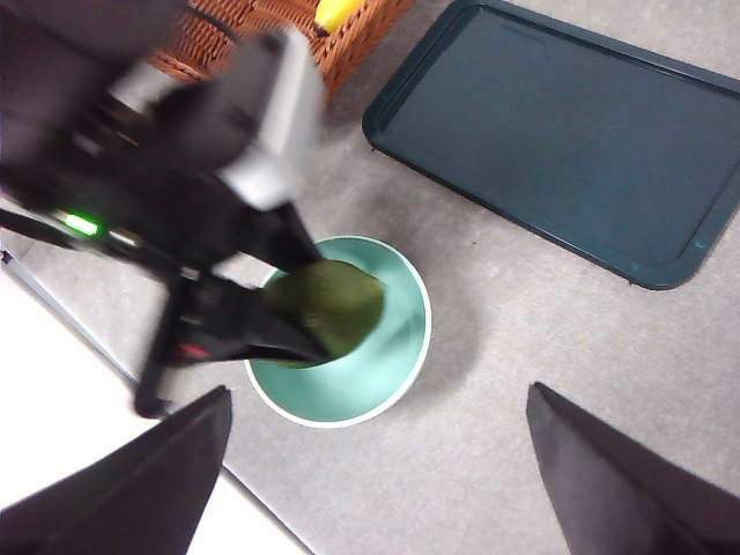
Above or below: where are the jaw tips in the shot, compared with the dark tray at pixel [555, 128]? below
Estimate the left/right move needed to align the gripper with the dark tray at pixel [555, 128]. right by 130 millimetres
